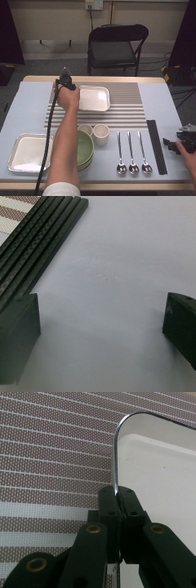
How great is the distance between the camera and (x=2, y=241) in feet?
0.434

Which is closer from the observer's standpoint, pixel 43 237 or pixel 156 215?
pixel 43 237

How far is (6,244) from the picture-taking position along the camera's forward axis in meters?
0.125

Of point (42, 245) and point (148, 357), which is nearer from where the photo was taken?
point (148, 357)

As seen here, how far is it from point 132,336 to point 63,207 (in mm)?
112

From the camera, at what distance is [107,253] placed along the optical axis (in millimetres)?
131

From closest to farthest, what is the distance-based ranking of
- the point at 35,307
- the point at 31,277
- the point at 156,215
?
the point at 35,307, the point at 31,277, the point at 156,215

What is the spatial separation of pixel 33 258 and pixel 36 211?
0.047 meters

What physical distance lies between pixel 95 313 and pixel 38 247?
62 millimetres

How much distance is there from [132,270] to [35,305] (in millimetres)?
70

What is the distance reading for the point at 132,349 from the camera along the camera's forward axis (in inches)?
3.97

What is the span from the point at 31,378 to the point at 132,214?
0.455 ft

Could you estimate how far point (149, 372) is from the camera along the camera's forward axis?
0.314 feet

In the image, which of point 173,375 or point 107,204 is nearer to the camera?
point 173,375

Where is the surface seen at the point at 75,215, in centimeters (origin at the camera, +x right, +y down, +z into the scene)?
(-1.8, -6.2, 14.2)

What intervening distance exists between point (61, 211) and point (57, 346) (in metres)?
0.103

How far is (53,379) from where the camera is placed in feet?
0.300

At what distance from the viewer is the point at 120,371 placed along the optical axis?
0.312 feet

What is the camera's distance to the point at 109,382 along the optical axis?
9.2 cm

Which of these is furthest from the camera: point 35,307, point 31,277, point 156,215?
point 156,215

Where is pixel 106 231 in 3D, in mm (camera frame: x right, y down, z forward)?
(6, -48, 142)

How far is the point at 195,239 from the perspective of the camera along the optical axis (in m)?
0.141

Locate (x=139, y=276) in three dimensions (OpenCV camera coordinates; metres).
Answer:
(0.027, -0.011, 0.123)
